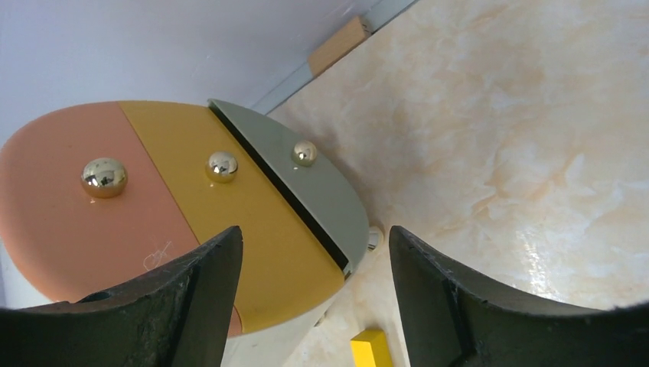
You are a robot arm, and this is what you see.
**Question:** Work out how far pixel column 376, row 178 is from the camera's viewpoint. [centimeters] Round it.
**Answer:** 31 cm

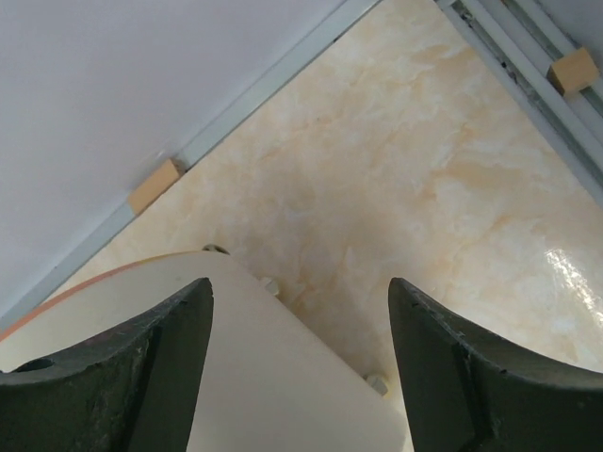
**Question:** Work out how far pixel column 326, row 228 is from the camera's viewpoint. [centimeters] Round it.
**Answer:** 36 cm

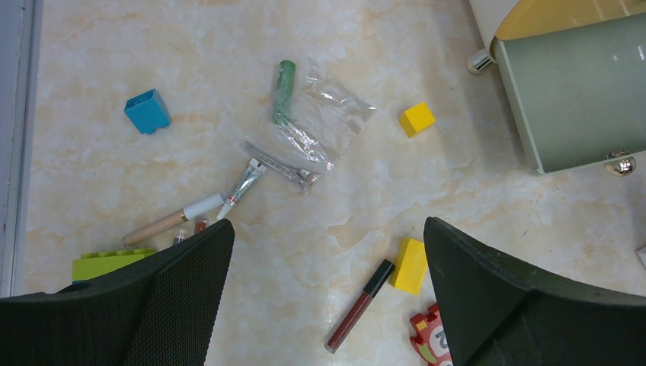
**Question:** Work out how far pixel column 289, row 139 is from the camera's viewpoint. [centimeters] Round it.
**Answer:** 35 cm

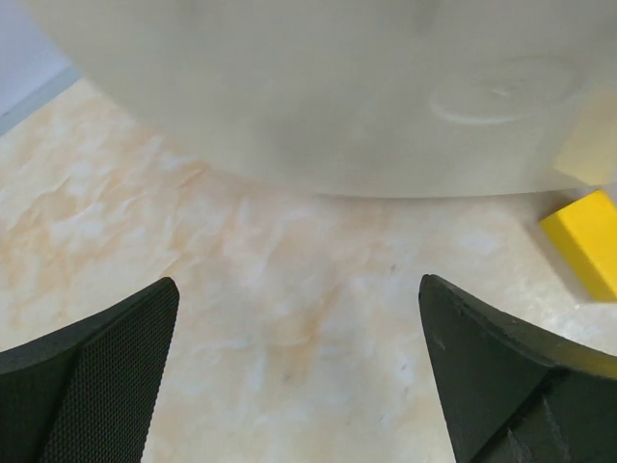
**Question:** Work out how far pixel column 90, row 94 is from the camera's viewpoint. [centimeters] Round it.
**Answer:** 30 cm

